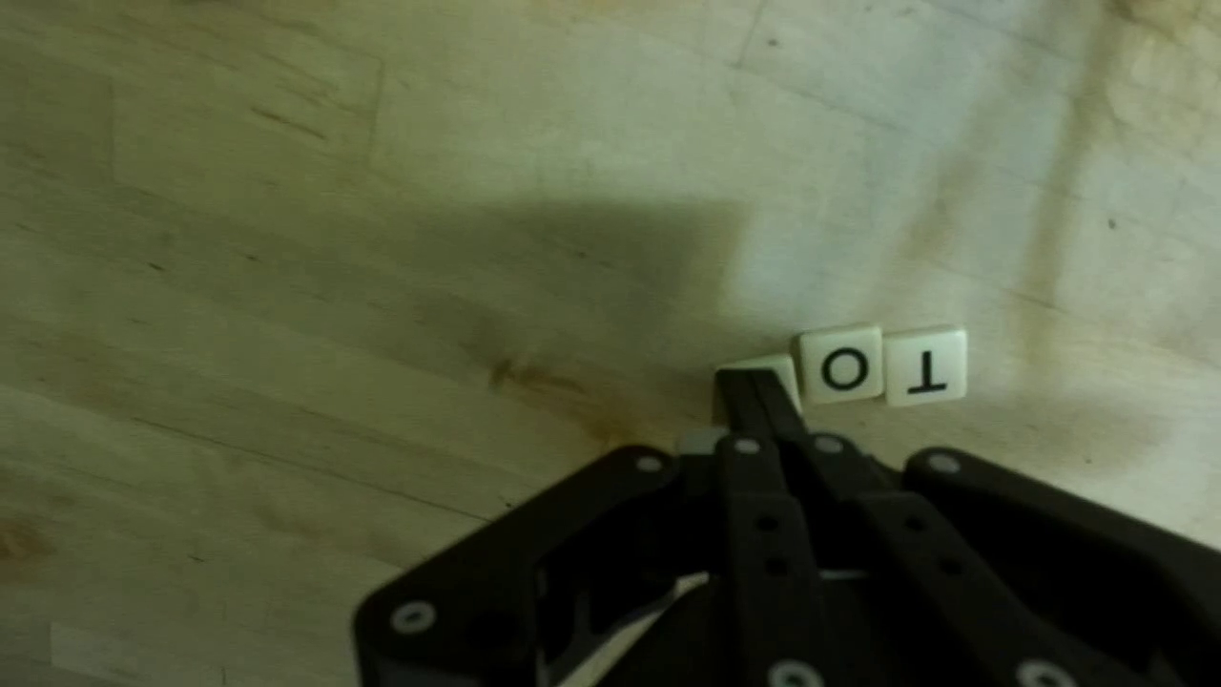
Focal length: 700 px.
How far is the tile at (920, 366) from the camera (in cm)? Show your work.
Actual size ≈ 1.9 cm
Edge pixels: (885, 369), (965, 363)
Apparent size = √((965 - 885)² + (369 - 363)²) = 80 px
Distance = focal length · actual size / apparent size = 700 · 1.9 / 80 = 16.6 cm
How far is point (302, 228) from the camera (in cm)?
16.4
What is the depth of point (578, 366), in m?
0.177
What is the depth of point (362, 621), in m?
0.084
